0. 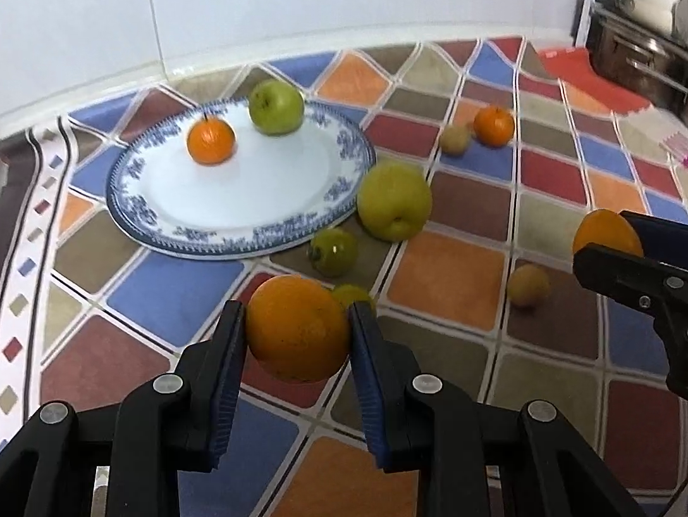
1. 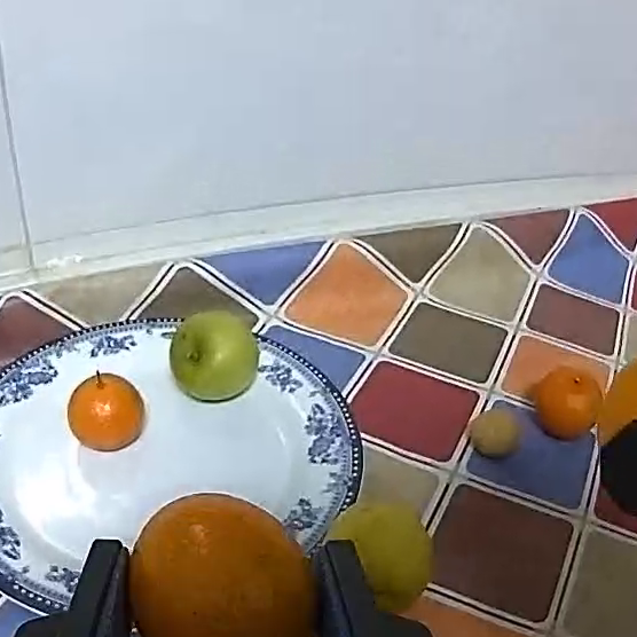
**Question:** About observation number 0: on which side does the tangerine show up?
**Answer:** Left.

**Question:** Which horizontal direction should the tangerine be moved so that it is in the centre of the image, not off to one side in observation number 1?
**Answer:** Right.

